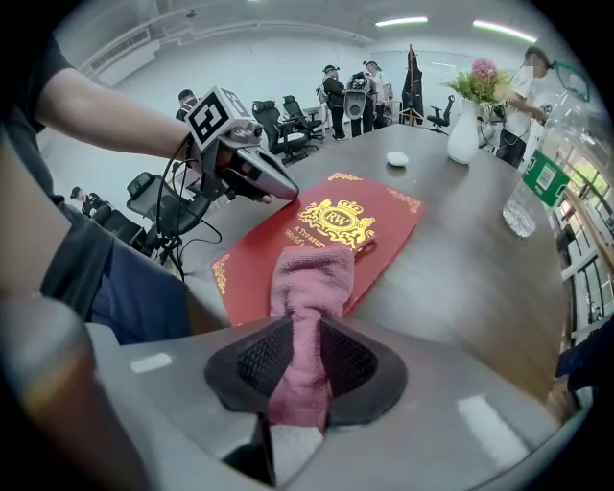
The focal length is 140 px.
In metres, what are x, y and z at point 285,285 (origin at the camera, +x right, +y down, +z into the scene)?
(-0.020, 0.035, 0.125)

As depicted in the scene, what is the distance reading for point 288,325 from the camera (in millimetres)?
99

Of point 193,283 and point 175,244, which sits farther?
point 175,244

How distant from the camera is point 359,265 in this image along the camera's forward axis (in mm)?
138

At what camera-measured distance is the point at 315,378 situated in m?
0.087

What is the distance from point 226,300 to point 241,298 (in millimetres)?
19

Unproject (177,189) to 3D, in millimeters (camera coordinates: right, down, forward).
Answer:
(-2321, -1013, 1950)

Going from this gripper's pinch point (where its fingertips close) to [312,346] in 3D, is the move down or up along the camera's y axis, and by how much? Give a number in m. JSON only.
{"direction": "down", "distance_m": 0.025}

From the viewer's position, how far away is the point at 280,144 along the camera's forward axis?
1.782 metres

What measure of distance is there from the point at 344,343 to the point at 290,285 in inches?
2.59

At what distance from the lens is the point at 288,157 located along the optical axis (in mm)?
2179

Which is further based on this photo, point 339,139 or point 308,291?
point 339,139

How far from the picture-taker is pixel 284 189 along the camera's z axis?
0.200m

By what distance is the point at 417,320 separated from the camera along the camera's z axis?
5.14 inches

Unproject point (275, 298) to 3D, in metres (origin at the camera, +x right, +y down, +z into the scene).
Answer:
(-0.029, 0.048, 0.126)

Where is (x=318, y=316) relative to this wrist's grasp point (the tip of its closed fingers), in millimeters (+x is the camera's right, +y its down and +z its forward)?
(15, 3, 0)

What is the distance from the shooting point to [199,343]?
0.164 ft

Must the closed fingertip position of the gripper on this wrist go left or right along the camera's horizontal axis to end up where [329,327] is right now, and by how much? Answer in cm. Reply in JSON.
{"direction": "right", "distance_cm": 2.2}

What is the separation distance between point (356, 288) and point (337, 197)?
0.471 ft

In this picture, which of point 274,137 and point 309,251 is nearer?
point 309,251

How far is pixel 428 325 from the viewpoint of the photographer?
0.405 feet

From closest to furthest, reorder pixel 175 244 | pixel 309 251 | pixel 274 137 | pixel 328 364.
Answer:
1. pixel 328 364
2. pixel 309 251
3. pixel 175 244
4. pixel 274 137

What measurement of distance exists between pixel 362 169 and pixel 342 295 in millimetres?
352

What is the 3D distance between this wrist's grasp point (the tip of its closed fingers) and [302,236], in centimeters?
10.0

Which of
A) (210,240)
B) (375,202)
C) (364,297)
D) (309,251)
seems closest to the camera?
(309,251)

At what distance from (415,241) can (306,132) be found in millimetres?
2684

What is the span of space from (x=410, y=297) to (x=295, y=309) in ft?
0.456
